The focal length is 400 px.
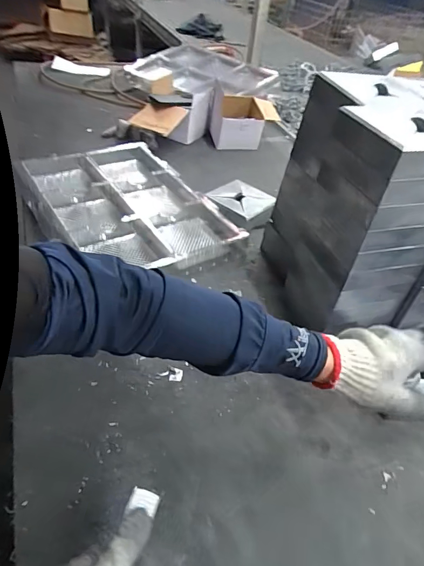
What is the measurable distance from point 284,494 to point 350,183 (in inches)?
15.39

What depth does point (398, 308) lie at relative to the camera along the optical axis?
2.028 feet

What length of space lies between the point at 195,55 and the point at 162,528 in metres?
1.53

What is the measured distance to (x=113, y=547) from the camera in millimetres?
322

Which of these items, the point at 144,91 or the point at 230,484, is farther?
the point at 144,91

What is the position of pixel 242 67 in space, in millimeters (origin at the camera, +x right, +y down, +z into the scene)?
(108, -761, 1397)

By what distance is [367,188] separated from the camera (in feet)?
1.56

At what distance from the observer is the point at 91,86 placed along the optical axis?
1.44m

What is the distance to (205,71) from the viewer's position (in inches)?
54.05

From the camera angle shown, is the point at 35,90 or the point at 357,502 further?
the point at 35,90

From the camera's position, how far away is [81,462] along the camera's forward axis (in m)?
0.47

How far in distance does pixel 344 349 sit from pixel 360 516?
20.4cm

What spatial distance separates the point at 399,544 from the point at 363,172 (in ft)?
1.41

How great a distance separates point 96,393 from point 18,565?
202 millimetres

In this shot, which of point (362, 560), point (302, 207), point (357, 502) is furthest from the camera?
point (302, 207)

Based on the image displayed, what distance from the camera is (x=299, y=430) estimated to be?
0.54 metres

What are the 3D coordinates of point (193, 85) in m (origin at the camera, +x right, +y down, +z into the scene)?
(-0.062, -0.677, 1.357)

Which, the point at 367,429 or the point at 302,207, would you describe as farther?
the point at 302,207

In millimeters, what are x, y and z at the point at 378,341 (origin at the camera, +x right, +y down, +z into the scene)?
(183, 64, 436)

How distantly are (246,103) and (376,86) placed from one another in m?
0.66

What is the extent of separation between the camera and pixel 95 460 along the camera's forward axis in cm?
47.8

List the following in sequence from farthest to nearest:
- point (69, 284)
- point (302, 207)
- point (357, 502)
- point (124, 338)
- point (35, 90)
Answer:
point (35, 90) → point (302, 207) → point (357, 502) → point (124, 338) → point (69, 284)

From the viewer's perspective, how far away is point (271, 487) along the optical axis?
0.47m
